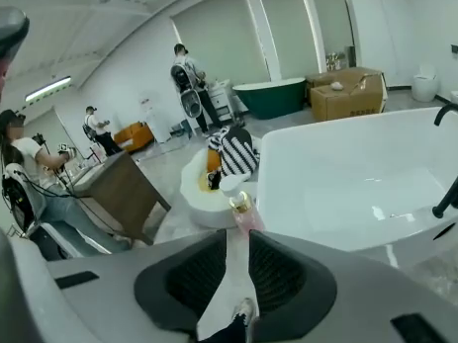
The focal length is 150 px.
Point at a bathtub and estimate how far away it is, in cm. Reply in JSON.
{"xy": [269, 99], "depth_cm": 217.3}
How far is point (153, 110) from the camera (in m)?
3.001
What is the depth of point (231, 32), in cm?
222.8
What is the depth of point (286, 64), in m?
2.394
